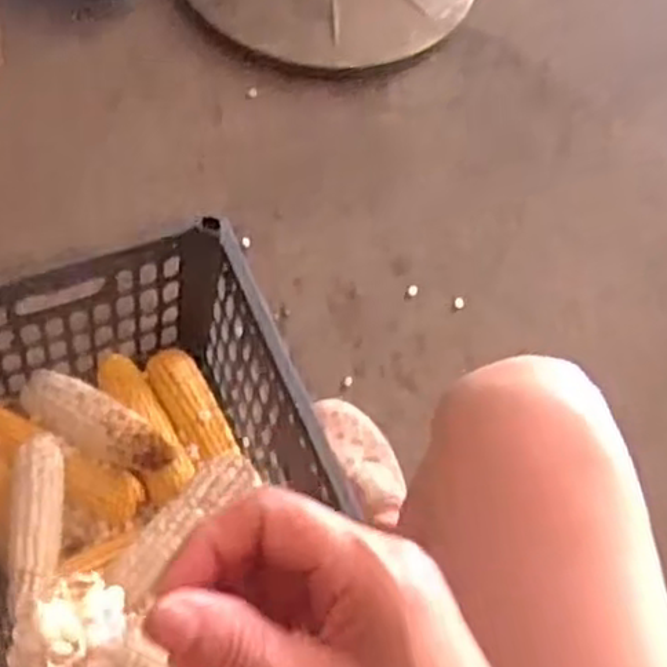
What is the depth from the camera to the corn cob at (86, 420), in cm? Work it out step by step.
Opposite edges: (28, 379), (166, 464)
Physical size across the line of sight ≈ 15.2 cm
Size in the image = √((166 − 28)² + (464 − 379)²) = 162 px
Focal length ≈ 930 px
Distance = focal length × physical size / size in the image = 930 × 15.2 / 162 = 87.3 cm
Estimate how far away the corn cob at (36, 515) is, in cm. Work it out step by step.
Opposite edges: (31, 438), (20, 615)
Physical size across the line of sight ≈ 15.5 cm
Size in the image = √((31 − 20)² + (615 − 438)²) = 177 px
Distance = focal length × physical size / size in the image = 930 × 15.5 / 177 = 81.4 cm
